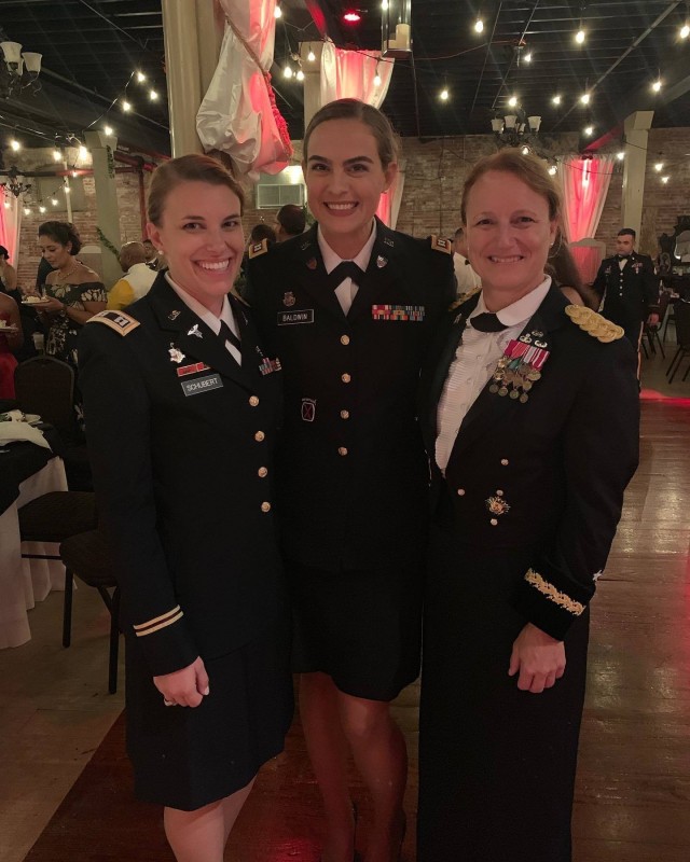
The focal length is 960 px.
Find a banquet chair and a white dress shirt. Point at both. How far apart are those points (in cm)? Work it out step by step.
Banquet chair: pixel (101, 579), depth: about 253.0 cm
White dress shirt: pixel (479, 366), depth: about 166.5 cm
Offset in the image plane: about 100.8 cm
Depth offset = 253.0 - 166.5 = 86.5 cm
Total distance = sqrt(offset in the image plane^2 + depth offset^2) = sqrt(100.8^2 + 86.5^2) = 132.8 cm
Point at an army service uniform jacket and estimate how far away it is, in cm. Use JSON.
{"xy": [182, 474], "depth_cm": 156.8}
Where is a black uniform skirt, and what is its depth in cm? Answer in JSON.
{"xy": [208, 727], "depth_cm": 164.1}
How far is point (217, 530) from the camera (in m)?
1.618
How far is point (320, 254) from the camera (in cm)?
180.5
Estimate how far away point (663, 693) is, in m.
2.605
